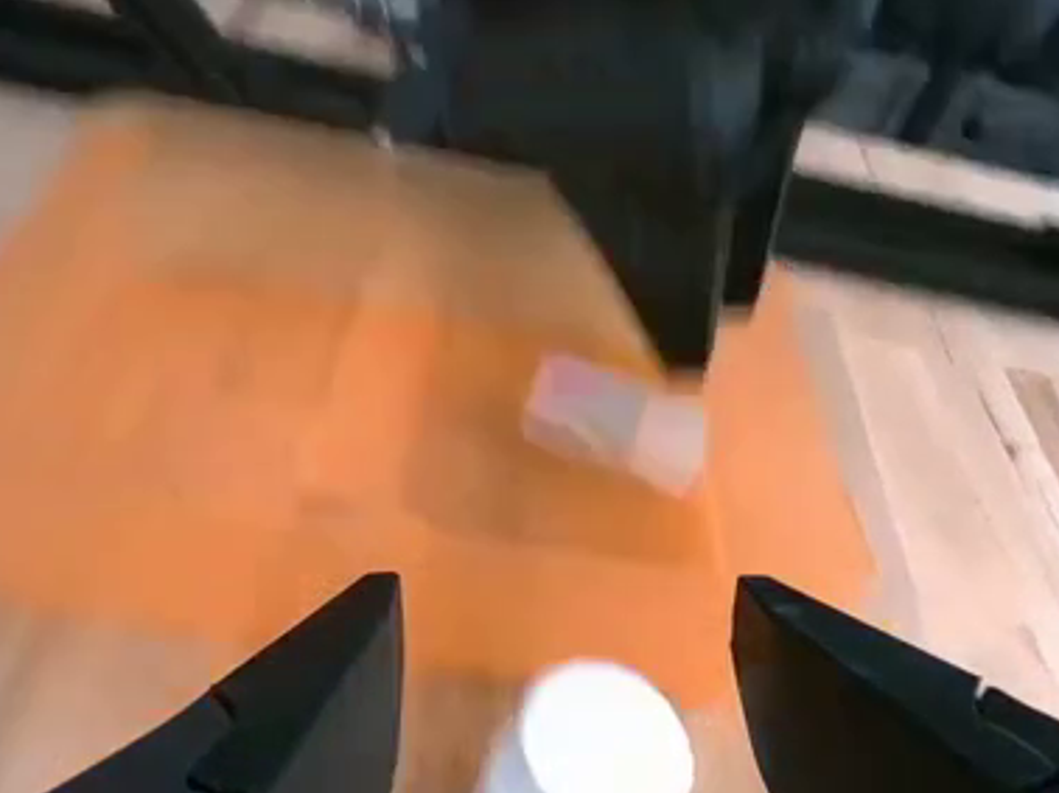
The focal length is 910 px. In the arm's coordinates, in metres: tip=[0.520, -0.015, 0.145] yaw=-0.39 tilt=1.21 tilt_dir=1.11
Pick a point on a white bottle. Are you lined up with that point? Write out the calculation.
White bottle: pixel (581, 769)
Spot straight below the gripper: below the image
Offset right in the image: about 0.022 m
Offset up in the image: about 0.023 m
Image right, in the arm's axes = (cos(yaw), sin(yaw)) = (cos(-0.39), sin(-0.39)) = (0.925, -0.380)
Image up, in the arm's axes = (-sin(yaw), cos(yaw)) = (0.380, 0.925)
Move = offset right * image right + offset up * image up = 0.022 * (0.925, -0.380) + 0.023 * (0.380, 0.925) = (0.029, 0.013) m
Goal = tip + move = (0.520, -0.015) + (0.029, 0.013) = (0.549, -0.002) m
Length of the move = sqrt(0.029^2 + 0.013^2) = 0.032 m
Lined up (within 0.02 m)? 0.032 >= 0.02, so no
